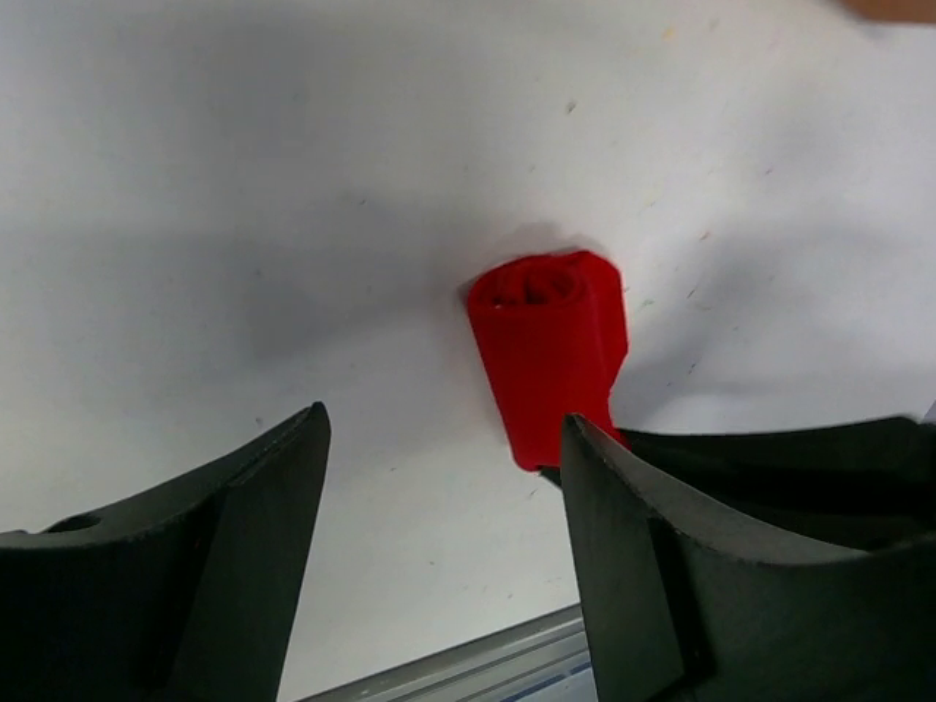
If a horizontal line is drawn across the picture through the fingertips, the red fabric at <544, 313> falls above it.
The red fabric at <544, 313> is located 2.2 in from the end effector's fingertips.
